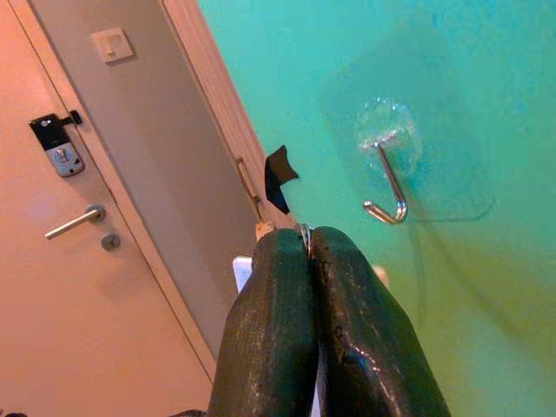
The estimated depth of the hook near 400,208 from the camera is 12.2 centimeters.
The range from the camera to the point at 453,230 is 10.9 centimeters.
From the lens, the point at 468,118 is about 8.8 centimeters away.
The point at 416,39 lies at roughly 9.0 centimeters from the camera.
